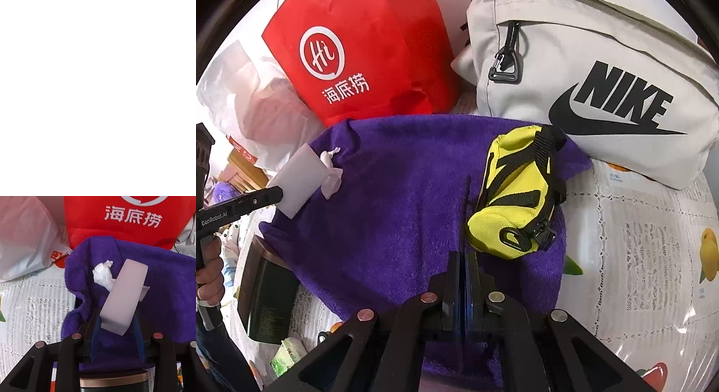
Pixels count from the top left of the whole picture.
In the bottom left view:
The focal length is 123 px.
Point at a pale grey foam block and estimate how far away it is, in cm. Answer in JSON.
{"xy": [124, 294], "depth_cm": 11.5}
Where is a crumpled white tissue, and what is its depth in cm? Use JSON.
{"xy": [102, 274], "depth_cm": 19.1}
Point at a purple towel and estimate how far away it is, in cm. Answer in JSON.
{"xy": [169, 286], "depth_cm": 23.4}
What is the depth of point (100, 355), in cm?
13.9
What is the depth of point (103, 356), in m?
0.135
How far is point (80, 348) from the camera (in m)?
0.069
